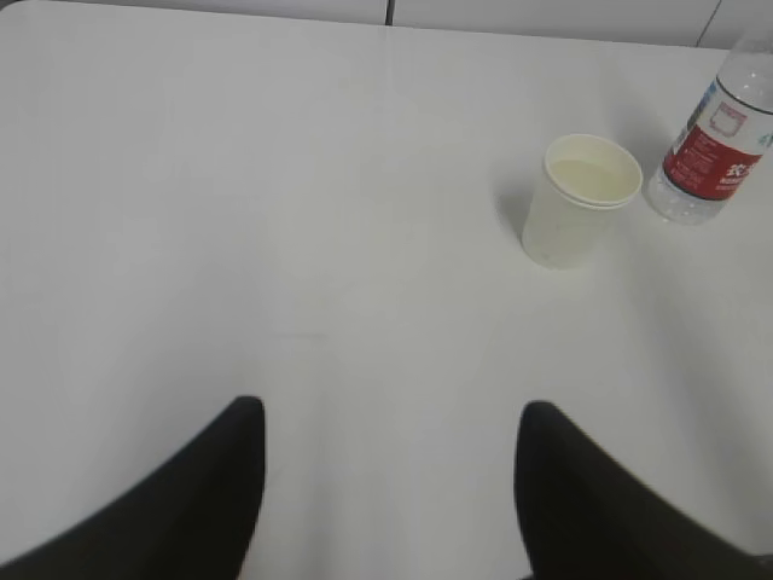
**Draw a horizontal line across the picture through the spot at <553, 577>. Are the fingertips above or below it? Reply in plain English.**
In the picture, the fingertips are above the spot at <553, 577>.

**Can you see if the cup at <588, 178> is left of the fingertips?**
No.

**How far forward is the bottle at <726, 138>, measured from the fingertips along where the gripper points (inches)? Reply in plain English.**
Along the tool axis, the bottle at <726, 138> sits beyond the tool tip by 13.2 in.

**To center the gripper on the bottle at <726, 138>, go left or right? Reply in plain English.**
To reach the bottle at <726, 138>, the hand has to go right.

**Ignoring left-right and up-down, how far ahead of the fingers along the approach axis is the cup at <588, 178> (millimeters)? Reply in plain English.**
Measured along the approach axis, the fingertips are short of the cup at <588, 178> by 308 mm.

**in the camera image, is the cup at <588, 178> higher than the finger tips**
Yes.

